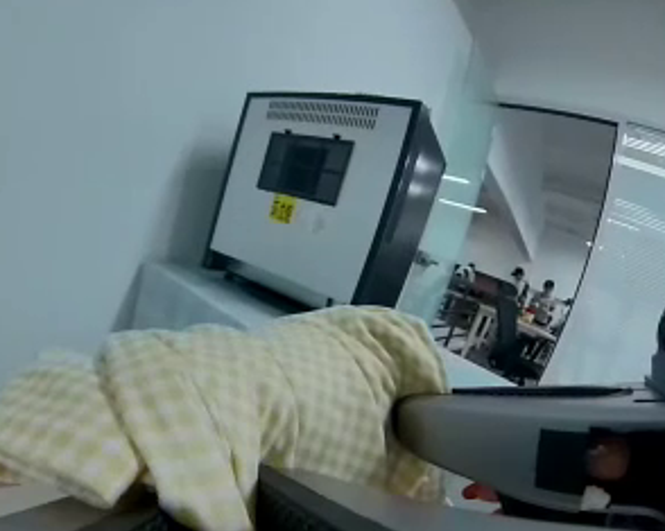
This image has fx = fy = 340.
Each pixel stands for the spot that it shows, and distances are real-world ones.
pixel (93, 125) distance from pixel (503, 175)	362.0 centimetres
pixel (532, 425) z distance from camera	10.2 centimetres
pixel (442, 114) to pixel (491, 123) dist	88.6 centimetres
